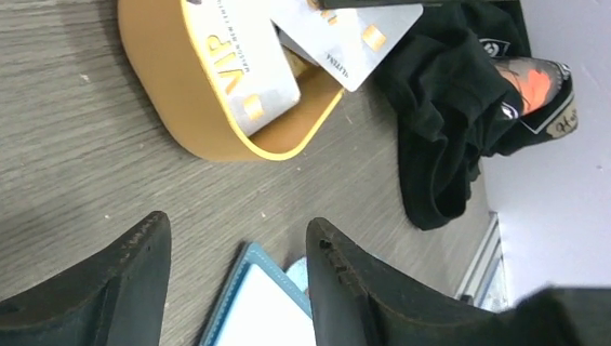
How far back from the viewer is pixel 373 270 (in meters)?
0.097

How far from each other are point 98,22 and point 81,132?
0.044m

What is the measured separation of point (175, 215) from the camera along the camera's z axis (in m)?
0.200

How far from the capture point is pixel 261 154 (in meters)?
0.182

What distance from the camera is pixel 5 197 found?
0.454ft

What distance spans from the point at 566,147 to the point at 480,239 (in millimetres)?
168

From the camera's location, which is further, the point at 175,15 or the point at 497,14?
the point at 497,14

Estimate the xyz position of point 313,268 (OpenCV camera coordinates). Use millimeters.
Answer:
(2, 26, 128)

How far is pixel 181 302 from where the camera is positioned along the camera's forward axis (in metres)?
0.201

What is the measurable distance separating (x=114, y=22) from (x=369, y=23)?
0.119 metres

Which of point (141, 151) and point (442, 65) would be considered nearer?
point (141, 151)

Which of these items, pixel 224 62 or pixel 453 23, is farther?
pixel 453 23

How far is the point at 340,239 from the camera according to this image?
11.8 centimetres

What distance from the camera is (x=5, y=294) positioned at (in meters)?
0.137

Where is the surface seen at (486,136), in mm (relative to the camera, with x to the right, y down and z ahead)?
(179, -37, 495)

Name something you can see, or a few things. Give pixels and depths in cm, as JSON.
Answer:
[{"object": "card holder", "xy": [262, 338], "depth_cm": 23.2}]

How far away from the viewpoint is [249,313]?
22.6 centimetres
